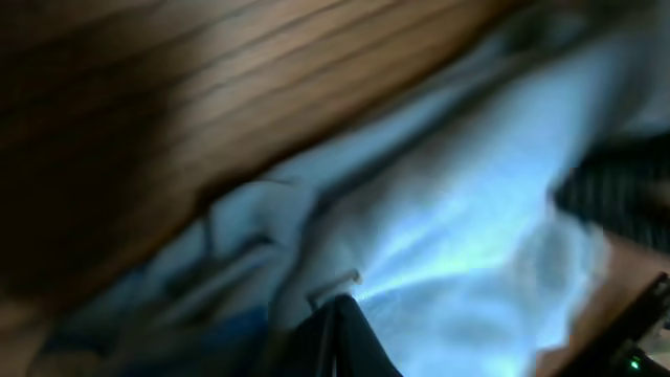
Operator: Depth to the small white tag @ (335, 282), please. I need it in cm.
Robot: 11.0
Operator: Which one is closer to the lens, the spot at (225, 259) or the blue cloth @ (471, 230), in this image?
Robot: spot at (225, 259)
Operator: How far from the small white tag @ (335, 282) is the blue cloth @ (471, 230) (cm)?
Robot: 6.1
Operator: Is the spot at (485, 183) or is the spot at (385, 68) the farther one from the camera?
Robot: spot at (485, 183)
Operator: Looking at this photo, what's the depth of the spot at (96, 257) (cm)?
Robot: 8.2
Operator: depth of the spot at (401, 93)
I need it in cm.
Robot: 10.6
